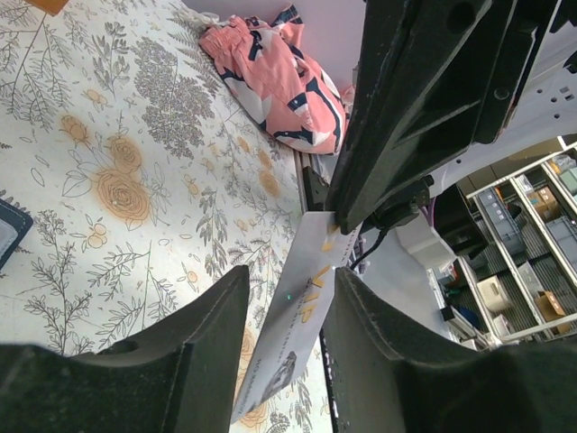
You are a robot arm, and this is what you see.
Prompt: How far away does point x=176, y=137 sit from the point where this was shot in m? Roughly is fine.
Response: ~0.37 metres

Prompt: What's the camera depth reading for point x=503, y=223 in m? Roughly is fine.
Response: ~4.04 metres

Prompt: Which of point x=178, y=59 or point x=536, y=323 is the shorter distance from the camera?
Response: point x=178, y=59

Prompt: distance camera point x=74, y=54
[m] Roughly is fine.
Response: ~0.31 metres

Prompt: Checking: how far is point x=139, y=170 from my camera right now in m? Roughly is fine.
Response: ~0.31 metres

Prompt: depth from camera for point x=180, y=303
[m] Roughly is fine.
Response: ~0.28 metres

